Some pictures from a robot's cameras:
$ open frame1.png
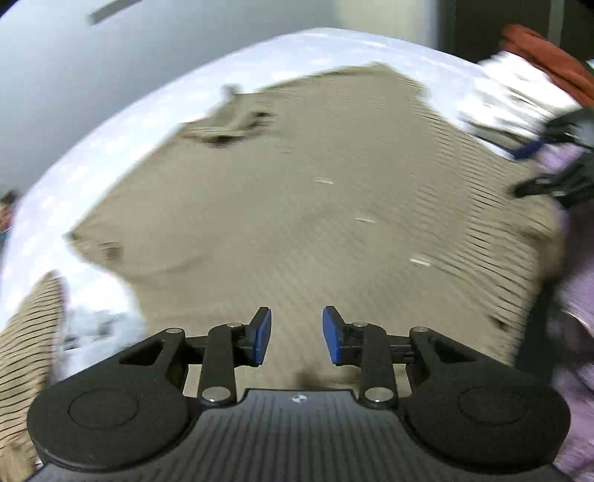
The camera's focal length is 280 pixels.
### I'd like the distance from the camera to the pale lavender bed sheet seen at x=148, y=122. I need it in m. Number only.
0.649

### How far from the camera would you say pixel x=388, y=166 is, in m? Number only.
0.366

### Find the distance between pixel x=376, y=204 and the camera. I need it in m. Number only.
0.339

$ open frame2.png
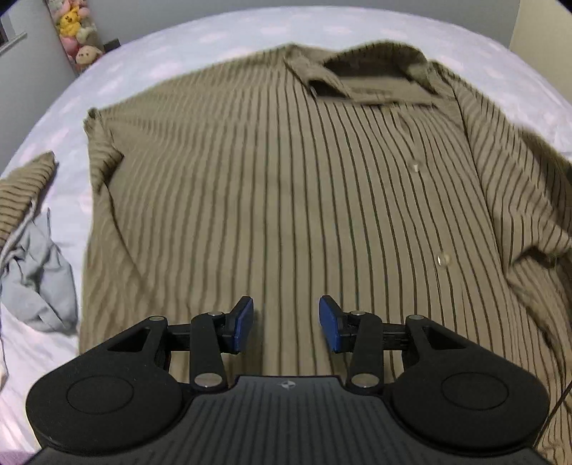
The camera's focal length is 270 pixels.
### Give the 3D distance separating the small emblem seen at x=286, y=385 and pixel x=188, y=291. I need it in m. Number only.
0.138

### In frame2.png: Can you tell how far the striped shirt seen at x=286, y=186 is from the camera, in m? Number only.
0.213

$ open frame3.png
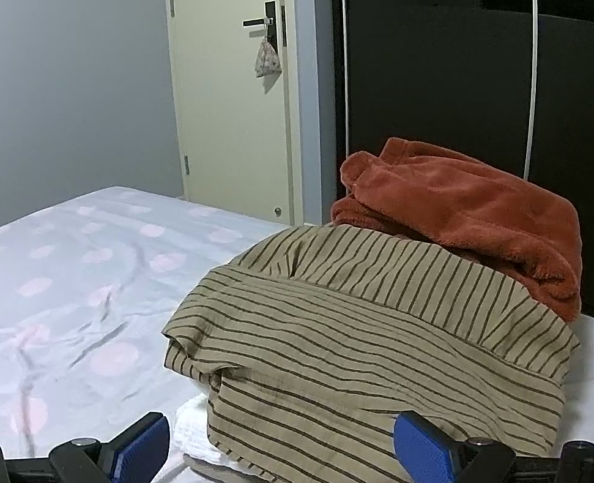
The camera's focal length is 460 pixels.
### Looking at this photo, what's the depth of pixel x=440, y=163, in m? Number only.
0.534

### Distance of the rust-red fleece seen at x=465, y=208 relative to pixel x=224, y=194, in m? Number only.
1.838

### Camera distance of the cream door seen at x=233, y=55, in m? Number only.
1.862

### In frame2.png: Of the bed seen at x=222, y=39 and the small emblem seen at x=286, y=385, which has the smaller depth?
small emblem

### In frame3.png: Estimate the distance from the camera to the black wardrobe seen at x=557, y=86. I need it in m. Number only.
1.124

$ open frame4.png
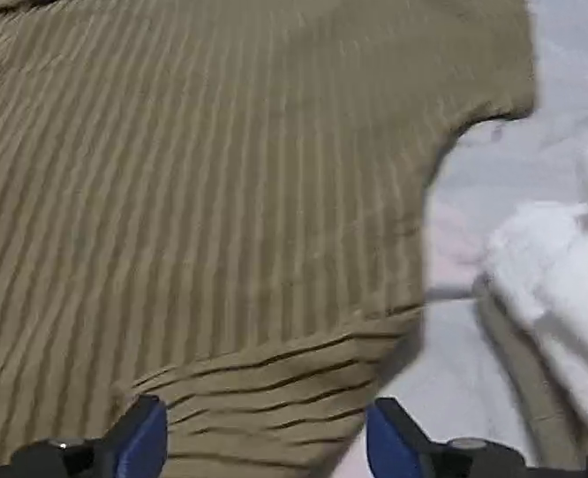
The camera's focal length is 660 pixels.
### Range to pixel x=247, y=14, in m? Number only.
0.524

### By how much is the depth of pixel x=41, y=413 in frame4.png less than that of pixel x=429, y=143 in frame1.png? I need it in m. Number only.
0.104

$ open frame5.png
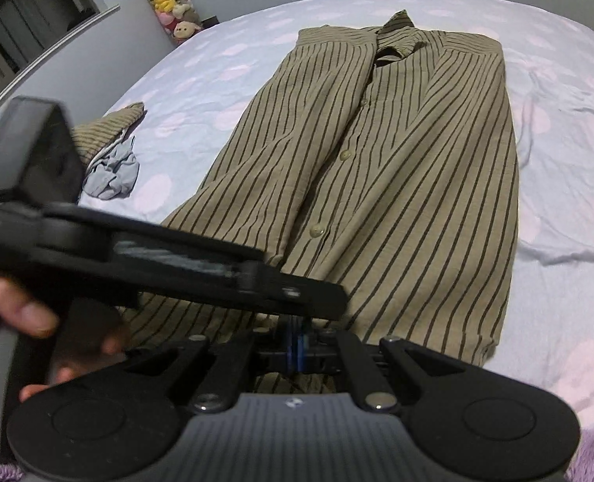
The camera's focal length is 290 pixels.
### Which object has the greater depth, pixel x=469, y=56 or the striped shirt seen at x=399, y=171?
pixel x=469, y=56

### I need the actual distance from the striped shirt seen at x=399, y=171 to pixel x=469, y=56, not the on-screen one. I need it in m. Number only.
0.300

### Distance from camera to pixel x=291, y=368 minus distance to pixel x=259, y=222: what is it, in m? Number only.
-0.162

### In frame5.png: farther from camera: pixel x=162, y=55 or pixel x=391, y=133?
pixel x=162, y=55

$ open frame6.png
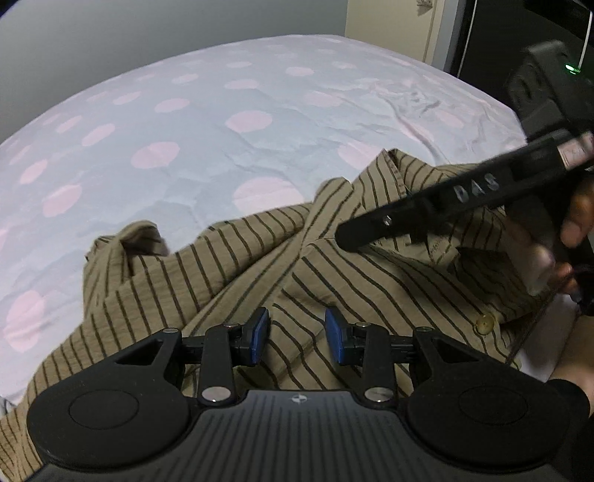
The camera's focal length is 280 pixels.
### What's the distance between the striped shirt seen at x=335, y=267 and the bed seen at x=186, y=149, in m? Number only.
0.217

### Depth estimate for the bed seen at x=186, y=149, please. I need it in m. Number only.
0.274

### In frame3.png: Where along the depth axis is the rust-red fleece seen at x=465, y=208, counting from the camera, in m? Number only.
0.444

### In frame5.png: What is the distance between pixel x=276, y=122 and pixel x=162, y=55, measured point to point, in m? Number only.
1.966

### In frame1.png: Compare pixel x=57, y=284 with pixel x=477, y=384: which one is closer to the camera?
pixel x=477, y=384

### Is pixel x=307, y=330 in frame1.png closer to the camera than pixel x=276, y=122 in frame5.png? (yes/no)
Yes

